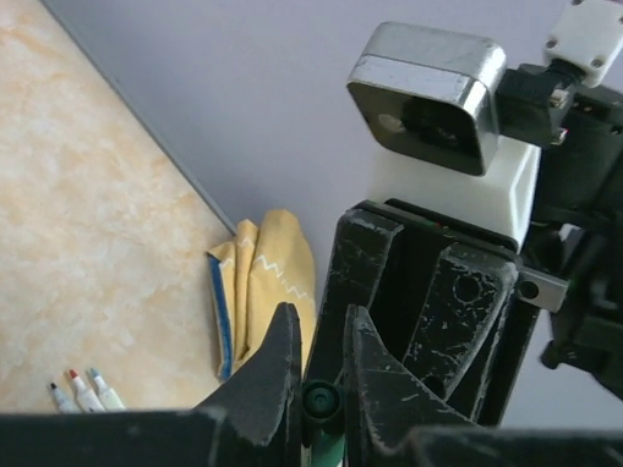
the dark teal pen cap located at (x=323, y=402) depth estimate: 122mm
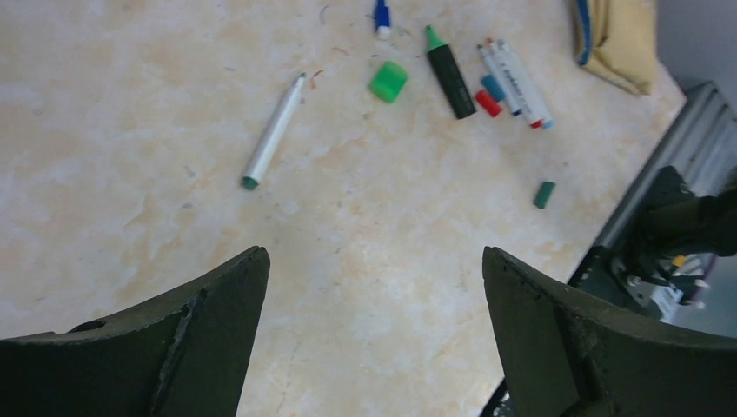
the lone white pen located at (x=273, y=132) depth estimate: 296mm
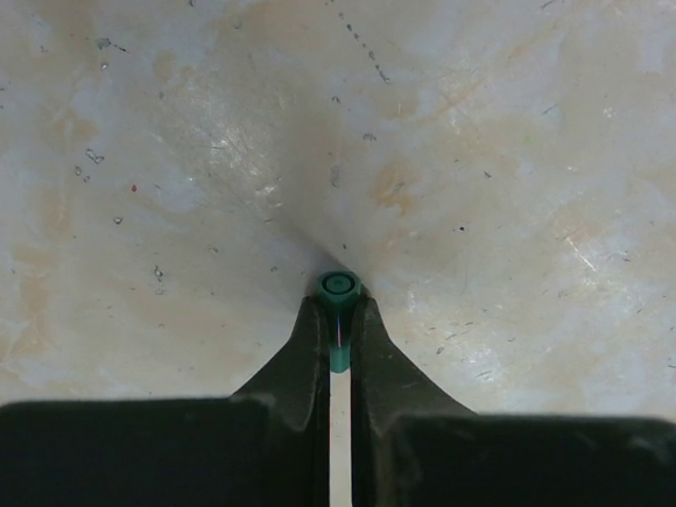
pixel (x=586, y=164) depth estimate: 119mm
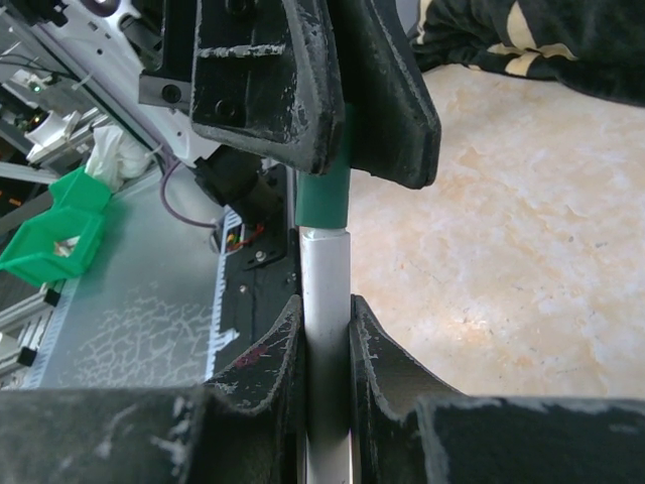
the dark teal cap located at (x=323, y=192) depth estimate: 96mm
